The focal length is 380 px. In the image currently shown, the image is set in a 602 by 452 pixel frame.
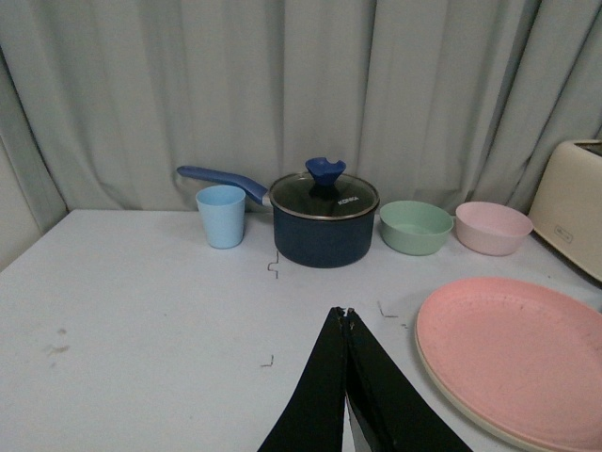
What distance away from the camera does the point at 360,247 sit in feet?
1.863

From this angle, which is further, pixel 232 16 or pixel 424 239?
pixel 424 239

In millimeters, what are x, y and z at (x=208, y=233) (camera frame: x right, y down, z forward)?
(-146, 2, 594)

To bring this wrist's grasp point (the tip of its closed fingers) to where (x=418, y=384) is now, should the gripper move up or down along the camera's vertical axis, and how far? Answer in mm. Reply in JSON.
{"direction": "down", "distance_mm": 137}

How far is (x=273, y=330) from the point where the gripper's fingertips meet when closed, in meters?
0.368

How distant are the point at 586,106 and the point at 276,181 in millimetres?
494

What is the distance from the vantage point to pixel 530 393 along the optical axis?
0.370m

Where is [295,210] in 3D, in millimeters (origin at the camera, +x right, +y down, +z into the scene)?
(-7, -29, 527)

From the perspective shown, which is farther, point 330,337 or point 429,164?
point 429,164

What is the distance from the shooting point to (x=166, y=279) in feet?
1.773

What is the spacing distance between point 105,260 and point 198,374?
282mm

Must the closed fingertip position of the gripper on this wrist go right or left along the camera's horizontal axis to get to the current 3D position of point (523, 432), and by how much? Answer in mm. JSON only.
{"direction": "right", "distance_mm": 190}

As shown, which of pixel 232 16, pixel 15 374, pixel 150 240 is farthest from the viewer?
pixel 150 240

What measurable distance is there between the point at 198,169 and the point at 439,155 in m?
0.408

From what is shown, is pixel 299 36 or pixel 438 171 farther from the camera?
pixel 438 171

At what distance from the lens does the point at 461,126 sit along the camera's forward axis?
0.603m

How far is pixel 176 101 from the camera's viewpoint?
1.893 feet

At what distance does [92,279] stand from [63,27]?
14.02 inches

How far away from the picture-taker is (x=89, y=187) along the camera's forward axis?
671 mm

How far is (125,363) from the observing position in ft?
1.344

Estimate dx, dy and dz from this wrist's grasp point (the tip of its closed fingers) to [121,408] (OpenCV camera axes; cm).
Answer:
(-18.4, 15.1, 26.2)

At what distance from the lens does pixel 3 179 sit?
1.843 ft

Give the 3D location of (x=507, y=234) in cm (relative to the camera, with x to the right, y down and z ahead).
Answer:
(35.5, 0.4, 64.1)

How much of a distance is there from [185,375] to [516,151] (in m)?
0.602

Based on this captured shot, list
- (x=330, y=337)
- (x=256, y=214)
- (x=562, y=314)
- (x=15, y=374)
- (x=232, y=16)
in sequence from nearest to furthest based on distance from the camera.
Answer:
1. (x=330, y=337)
2. (x=15, y=374)
3. (x=562, y=314)
4. (x=232, y=16)
5. (x=256, y=214)

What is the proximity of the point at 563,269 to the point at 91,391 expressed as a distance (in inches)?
25.87

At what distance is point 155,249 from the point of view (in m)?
0.603
